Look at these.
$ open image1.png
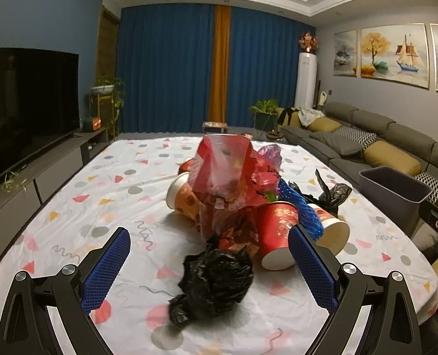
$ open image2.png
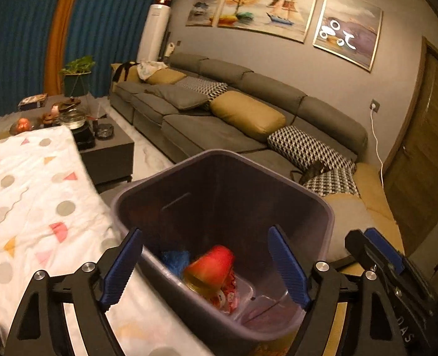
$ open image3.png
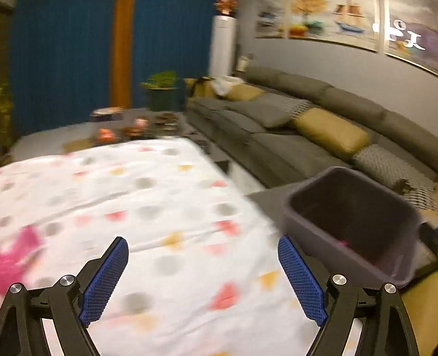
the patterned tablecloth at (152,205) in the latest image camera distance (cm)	30.5
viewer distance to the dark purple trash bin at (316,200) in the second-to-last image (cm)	26.3
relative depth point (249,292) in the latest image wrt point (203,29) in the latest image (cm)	-248.7
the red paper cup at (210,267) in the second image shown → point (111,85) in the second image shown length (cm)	263.7
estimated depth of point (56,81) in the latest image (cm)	196.7
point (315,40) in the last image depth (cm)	171.7
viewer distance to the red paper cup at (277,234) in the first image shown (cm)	23.7
